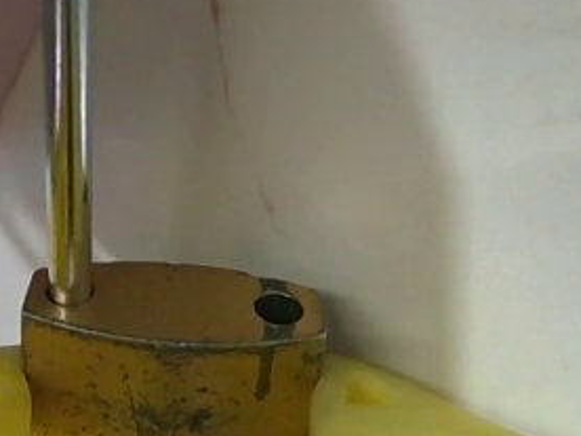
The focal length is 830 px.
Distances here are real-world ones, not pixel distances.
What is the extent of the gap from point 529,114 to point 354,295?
2.8cm

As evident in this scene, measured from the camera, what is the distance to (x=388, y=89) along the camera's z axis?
0.082 m

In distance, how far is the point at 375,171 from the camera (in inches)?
3.38

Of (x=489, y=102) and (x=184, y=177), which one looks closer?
(x=489, y=102)

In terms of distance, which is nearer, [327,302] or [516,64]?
[516,64]

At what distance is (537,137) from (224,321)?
3.4 cm

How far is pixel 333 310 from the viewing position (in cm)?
9.5

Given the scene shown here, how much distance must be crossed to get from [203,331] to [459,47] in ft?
0.118

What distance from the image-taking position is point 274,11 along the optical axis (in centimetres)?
8.6

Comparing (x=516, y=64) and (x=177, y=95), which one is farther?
(x=177, y=95)

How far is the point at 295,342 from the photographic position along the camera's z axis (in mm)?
83

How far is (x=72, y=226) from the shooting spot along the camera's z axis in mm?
80

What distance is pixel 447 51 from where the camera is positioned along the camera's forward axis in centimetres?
7.8

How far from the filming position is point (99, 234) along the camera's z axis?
112 millimetres

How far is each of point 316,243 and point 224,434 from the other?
0.023m

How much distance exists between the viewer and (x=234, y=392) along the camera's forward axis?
82 millimetres

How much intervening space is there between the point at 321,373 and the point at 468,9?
4.0 cm

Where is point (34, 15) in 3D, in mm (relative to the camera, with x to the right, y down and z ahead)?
(-32, -26, 100)

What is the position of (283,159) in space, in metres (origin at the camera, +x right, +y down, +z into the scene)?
(-0.001, -0.007, 0.091)

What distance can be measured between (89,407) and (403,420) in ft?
0.097

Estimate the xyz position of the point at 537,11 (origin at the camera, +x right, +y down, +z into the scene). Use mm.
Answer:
(21, -18, 72)
